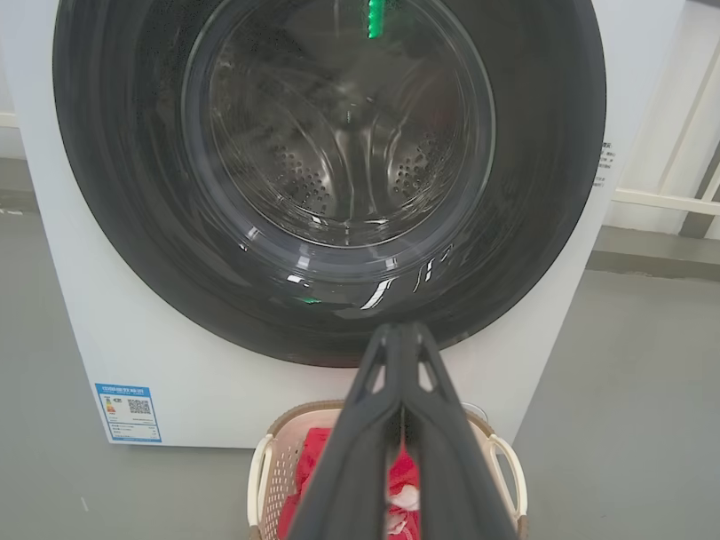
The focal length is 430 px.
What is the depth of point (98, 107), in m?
0.348
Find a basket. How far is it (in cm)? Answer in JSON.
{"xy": [280, 445], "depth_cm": 50.4}
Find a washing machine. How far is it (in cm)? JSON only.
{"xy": [328, 128], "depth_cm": 44.8}
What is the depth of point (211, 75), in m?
0.390
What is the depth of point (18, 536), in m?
0.479
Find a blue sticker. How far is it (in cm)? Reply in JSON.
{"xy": [127, 401], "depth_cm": 54.5}
